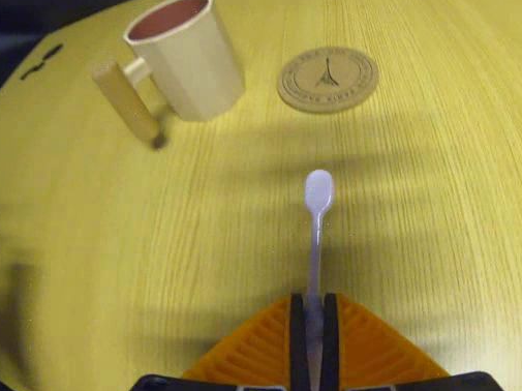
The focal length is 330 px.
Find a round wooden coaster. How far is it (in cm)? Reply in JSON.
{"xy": [328, 77], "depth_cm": 28.2}
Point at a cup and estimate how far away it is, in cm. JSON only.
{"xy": [177, 38], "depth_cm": 20.7}
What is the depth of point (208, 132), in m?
0.269
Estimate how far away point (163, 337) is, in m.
0.172
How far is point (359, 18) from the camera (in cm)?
33.8
